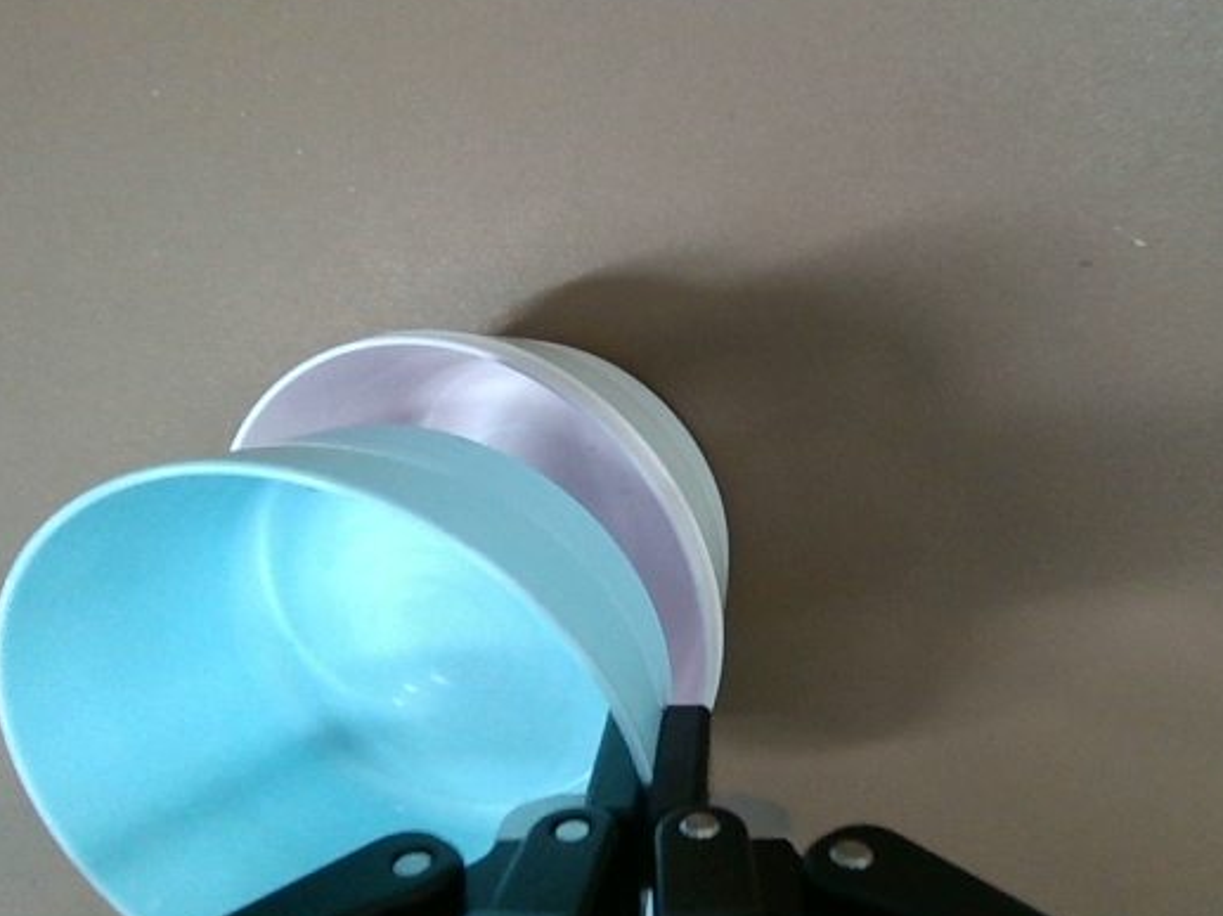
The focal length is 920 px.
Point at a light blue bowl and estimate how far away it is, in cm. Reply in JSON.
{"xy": [275, 656], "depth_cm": 18.4}
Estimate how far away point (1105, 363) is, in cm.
19.4
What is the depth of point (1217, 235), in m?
0.182
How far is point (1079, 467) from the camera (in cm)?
20.0
